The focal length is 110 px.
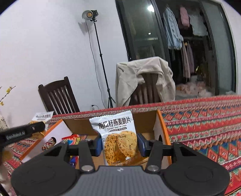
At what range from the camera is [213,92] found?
202.2 cm

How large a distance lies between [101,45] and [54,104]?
1199 mm

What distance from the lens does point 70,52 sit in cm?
112.7

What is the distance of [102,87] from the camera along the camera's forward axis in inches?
68.84

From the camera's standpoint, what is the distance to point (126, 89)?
102.3cm

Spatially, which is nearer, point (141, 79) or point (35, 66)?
point (35, 66)

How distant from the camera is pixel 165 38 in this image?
1474 mm

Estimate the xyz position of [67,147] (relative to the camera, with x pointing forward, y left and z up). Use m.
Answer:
(0.080, 0.044, -0.031)

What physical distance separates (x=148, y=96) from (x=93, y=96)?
84.2 centimetres

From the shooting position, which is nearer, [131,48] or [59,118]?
[59,118]

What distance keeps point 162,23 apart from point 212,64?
7.273ft

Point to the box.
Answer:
[160,125]

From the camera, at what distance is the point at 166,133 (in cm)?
19.4

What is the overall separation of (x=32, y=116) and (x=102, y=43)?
1.43 metres

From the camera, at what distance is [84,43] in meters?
1.43

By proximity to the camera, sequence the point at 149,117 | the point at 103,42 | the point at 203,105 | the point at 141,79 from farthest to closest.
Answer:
1. the point at 103,42
2. the point at 141,79
3. the point at 203,105
4. the point at 149,117

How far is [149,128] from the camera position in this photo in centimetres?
32.0

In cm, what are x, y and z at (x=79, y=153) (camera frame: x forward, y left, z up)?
(7.1, 2.9, -3.1)
